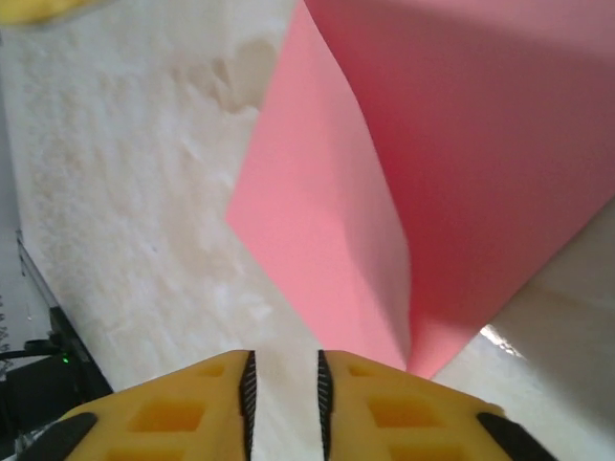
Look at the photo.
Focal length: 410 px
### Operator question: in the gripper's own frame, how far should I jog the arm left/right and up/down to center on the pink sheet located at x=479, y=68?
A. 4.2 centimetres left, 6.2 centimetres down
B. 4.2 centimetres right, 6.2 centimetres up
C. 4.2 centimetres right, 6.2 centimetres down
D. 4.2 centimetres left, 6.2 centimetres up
B. 4.2 centimetres right, 6.2 centimetres up

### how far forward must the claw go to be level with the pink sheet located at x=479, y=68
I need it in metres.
0.026 metres

